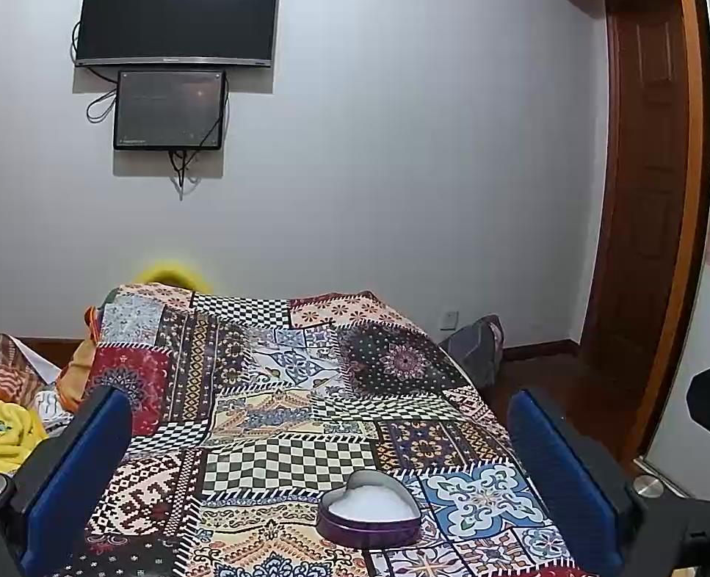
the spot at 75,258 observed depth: 1.47 meters
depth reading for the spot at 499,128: 1.89 meters
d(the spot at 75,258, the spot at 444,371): 1.38 meters
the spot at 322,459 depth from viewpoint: 0.53 meters
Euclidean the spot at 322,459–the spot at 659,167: 2.03 meters
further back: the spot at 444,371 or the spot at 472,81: The spot at 472,81
